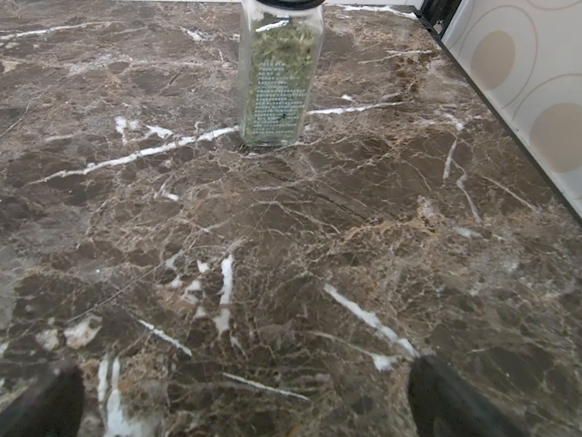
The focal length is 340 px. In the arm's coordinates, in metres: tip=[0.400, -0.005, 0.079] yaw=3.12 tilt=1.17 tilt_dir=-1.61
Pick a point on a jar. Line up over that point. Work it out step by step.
Jar: at (283, 28)
Spot straight below the gripper: (234, 418)
Gap right in the image ≈ 0.020 m
Gap up in the image ≈ 0.149 m
Image right, in the arm's axes = (cos(yaw), sin(yaw)) = (cos(3.12), sin(3.12)) = (-1.000, 0.022)
Image up, in the arm's axes = (-sin(yaw), cos(yaw)) = (-0.022, -1.000)
Move = gap right * image right + gap up * image up = 0.020 * (-1.000, 0.022) + 0.149 * (-0.022, -1.000) = (-0.023, -0.149) m
New position = tip + move = (0.400, -0.005) + (-0.023, -0.149) = (0.377, -0.154) m
Length of the move = sqrt((-0.023)^2 + (-0.149)^2) = 0.151 m
Lined up before the move (within 0.02 m)? 0.151 >= 0.02, so no
